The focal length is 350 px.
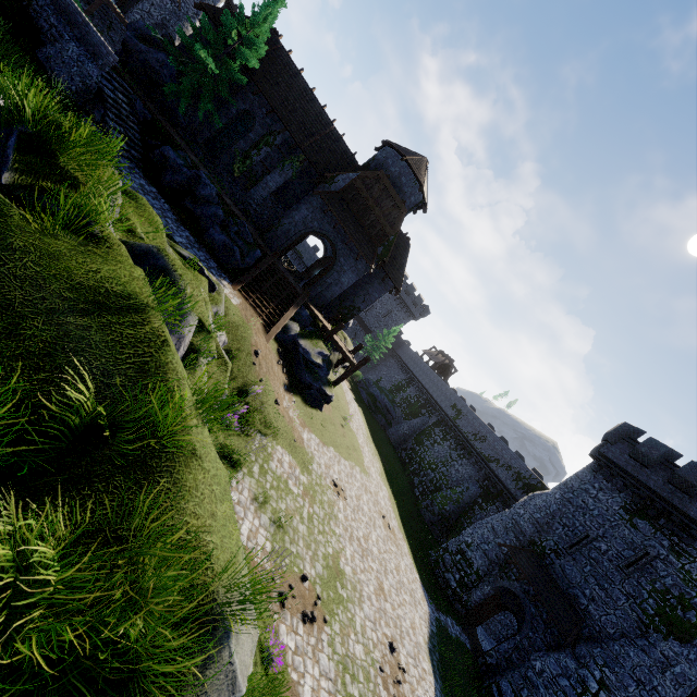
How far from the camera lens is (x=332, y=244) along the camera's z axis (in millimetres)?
23859

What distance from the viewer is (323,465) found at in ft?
60.1

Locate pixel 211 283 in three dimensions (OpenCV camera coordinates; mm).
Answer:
(-5301, -2513, 13516)

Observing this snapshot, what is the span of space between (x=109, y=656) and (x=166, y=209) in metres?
17.5

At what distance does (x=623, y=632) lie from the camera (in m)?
17.3

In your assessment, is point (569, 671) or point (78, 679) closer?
point (78, 679)

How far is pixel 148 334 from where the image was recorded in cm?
455

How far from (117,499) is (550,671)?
23610 millimetres

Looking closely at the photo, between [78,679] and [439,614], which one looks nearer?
[78,679]

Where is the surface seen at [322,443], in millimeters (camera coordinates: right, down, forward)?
(-1500, 5584, 20422)

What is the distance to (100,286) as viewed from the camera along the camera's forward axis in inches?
173

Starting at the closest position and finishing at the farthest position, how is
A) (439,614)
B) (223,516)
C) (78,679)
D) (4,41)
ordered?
(78,679) → (223,516) → (4,41) → (439,614)

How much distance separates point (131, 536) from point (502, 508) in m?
32.5

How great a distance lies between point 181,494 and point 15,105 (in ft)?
22.1

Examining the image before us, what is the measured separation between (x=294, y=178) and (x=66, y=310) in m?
23.9

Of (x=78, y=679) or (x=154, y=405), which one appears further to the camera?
(x=154, y=405)

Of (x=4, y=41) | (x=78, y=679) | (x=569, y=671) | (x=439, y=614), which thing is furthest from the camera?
(x=439, y=614)

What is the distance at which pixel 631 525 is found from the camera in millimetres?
20453

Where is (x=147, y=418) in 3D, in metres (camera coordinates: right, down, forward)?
(-2.32, 0.81, 4.03)

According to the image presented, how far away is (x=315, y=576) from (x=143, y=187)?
17081 mm

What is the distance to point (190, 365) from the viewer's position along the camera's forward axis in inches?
363

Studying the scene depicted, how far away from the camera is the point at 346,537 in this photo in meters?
15.2

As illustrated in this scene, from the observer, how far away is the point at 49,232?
4383 millimetres
